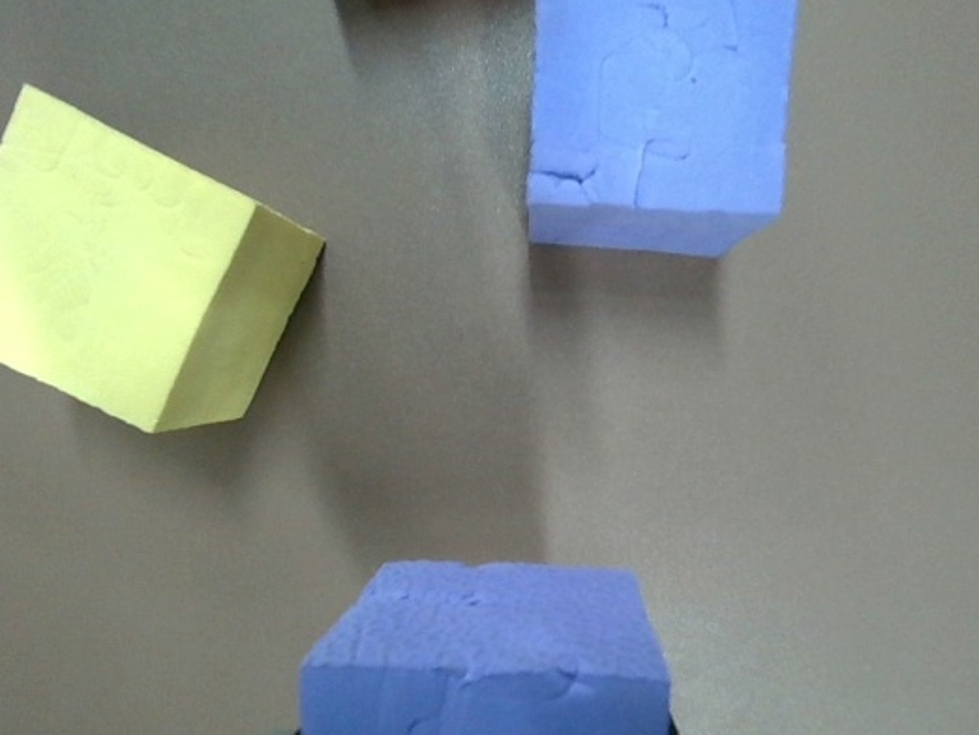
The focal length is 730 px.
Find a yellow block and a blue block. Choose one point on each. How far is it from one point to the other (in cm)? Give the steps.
Yellow block: at (117, 276), depth ≈ 17.3 cm
Blue block: at (662, 85), depth ≈ 17.3 cm
Offset in the image plane ≈ 13.9 cm
Depth offset = 17.3 - 17.3 = 0.0 cm
Total distance = sqrt(offset in the image plane^2 + depth offset^2) = sqrt(13.9^2 + 0.0^2) = 13.9 cm
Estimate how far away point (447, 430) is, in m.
0.239
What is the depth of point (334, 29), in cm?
22.5
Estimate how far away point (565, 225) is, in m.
0.202
